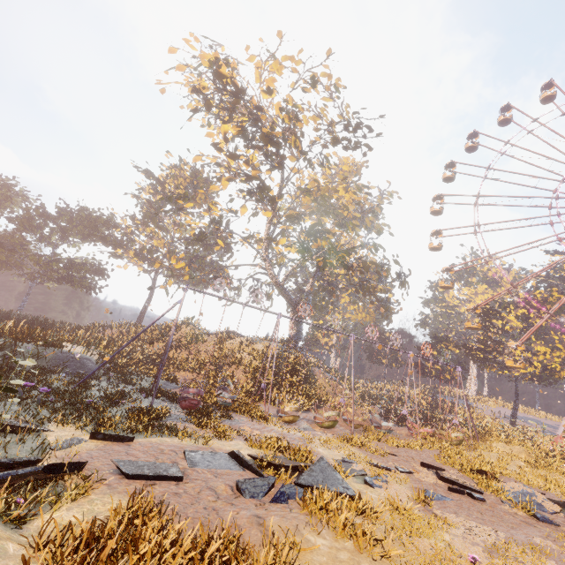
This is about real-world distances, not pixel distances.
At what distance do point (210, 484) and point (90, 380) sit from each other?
484 inches

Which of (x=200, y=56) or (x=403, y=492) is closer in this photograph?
(x=403, y=492)

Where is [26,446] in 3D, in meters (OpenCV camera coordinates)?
(-6.35, 4.05, 6.99)

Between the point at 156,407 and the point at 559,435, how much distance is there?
41.0 m

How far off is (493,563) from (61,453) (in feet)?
32.7

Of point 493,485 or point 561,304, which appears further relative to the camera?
point 561,304

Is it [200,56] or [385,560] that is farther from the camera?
[200,56]

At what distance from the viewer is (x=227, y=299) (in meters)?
16.9

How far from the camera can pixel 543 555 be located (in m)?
6.76

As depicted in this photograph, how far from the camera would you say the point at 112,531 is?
451 centimetres

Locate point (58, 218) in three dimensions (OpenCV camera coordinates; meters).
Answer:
(-35.10, -10.04, 44.31)

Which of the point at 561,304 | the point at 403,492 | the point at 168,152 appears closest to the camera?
the point at 403,492

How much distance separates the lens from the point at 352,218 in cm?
4216

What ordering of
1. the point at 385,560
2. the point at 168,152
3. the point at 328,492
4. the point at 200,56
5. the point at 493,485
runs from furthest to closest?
the point at 168,152 → the point at 200,56 → the point at 493,485 → the point at 328,492 → the point at 385,560

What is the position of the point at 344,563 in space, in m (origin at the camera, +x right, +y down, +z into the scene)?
(1.07, 4.83, 4.86)

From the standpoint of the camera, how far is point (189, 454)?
859cm

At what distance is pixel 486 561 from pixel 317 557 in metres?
3.95

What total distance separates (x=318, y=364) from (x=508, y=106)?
44.4 metres

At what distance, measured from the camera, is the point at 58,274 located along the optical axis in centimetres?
3956

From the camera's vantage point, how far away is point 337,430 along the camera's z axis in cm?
1831

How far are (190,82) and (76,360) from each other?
20513 millimetres

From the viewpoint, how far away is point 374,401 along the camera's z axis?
3806 cm

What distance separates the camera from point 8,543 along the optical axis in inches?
149
